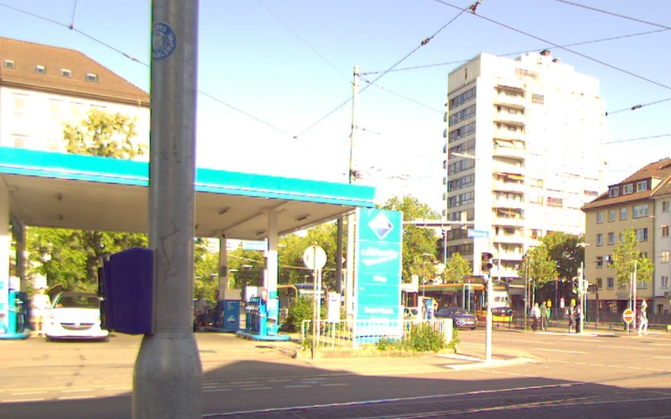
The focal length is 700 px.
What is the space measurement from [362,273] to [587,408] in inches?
463

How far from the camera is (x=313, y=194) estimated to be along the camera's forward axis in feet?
78.8

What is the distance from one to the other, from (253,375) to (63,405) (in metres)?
5.24

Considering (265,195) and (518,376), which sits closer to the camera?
(518,376)

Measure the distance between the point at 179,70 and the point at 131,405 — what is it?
8.57m

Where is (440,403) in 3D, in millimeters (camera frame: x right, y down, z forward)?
(1372, 2482, 9116)

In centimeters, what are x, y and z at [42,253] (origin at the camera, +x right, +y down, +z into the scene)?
(-1800, 295, 4876)

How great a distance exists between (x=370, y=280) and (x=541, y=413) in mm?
11913

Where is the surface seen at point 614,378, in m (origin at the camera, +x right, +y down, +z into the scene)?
(5.00, 2.89, 11.81)

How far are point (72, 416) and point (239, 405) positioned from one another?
1858mm

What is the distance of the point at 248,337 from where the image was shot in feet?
79.3

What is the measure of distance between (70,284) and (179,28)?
5457 centimetres

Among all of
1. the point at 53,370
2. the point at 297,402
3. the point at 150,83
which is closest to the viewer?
the point at 150,83

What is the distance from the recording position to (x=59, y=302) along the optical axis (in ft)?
75.9

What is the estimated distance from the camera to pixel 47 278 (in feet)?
173

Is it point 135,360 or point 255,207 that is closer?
point 135,360

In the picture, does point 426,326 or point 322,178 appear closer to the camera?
point 426,326

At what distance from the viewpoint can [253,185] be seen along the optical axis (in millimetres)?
23432

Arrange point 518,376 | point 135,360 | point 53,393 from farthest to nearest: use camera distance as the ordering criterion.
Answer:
1. point 135,360
2. point 518,376
3. point 53,393

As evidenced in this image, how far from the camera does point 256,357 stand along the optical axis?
17.0 m

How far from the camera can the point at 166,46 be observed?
1.78m

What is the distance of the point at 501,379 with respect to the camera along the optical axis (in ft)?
39.7

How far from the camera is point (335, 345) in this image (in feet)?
59.9
